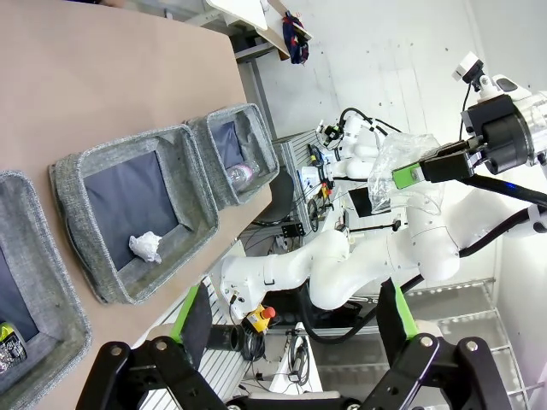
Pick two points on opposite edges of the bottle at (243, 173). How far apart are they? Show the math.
Actual span ≈ 6.1 cm
Opposite edges: (239, 164), (249, 184)
Apparent span = √((249 − 239)² + (184 − 164)²) = 22 px
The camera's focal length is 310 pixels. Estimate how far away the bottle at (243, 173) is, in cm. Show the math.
Depth = focal length × actual span ÷ apparent span = 310 × 6.1 ÷ 22 = 86.0 cm
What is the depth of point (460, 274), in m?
3.463
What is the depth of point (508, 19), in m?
1.815
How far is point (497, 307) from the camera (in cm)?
303.5
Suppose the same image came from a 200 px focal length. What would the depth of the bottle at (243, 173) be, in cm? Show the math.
Depth = focal length × actual span ÷ apparent span = 200 × 6.1 ÷ 22 = 55.5 cm
